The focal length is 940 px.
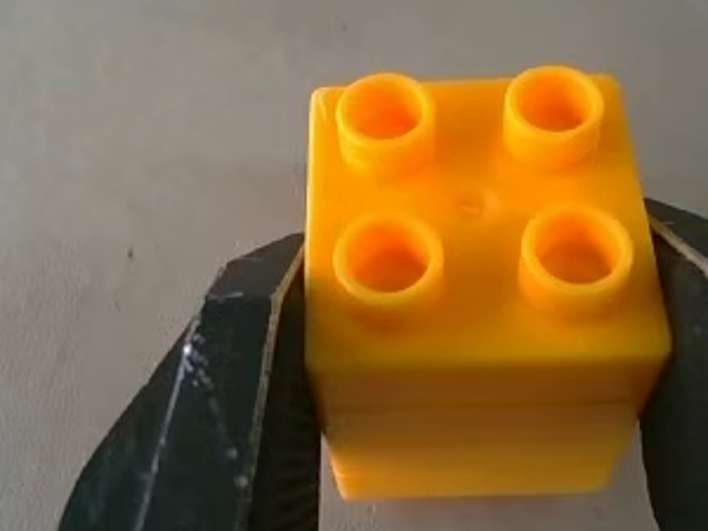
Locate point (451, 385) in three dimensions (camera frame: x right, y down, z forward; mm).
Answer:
(9, 11, 84)

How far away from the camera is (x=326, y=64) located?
0.413 ft

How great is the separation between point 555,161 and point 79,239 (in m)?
0.062

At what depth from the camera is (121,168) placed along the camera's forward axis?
121 mm

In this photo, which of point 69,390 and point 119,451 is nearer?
point 119,451

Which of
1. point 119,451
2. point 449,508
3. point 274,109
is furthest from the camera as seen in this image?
point 274,109

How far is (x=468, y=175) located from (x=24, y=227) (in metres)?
0.061

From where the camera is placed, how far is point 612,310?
3.18 inches

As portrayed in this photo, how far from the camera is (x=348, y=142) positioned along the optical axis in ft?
0.287

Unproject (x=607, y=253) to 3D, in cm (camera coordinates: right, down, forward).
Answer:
(2.2, -0.1, 8.2)

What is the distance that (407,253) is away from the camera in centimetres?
8.5

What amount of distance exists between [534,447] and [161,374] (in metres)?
0.038

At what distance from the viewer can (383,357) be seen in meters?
0.082

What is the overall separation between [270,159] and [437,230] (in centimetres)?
3.8

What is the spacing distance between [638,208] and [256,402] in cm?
4.0

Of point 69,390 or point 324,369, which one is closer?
point 324,369

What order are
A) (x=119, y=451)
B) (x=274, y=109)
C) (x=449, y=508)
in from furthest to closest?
(x=274, y=109) → (x=449, y=508) → (x=119, y=451)

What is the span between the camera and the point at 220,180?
117 millimetres

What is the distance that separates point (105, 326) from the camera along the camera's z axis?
11.1 centimetres

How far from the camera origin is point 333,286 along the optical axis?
86 mm

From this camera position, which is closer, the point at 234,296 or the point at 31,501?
the point at 234,296

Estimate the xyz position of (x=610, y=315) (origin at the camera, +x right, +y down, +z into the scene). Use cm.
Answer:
(2.2, 0.4, 8.1)
